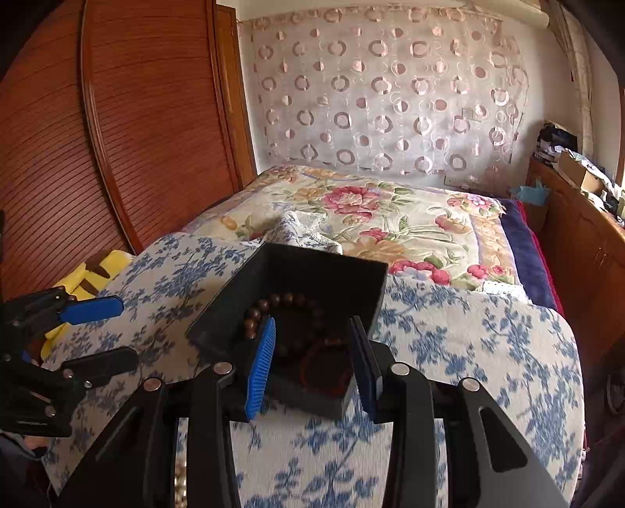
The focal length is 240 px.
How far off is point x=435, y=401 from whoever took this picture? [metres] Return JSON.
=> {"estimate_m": 0.06}
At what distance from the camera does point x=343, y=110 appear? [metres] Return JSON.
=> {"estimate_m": 1.63}
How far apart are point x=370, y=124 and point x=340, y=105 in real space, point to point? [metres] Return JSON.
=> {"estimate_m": 0.28}
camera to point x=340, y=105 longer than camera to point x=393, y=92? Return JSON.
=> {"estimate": true}
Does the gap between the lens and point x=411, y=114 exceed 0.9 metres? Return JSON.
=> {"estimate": true}
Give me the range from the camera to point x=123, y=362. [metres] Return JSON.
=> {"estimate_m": 0.10}
